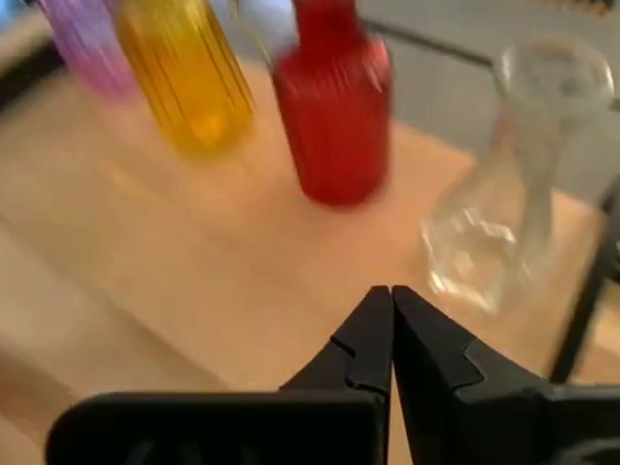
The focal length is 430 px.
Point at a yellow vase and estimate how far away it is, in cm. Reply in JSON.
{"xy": [170, 34], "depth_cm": 22.8}
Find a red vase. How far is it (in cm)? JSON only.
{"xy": [334, 74], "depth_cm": 18.6}
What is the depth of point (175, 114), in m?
0.259
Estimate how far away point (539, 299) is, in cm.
22.6
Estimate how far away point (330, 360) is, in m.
0.067
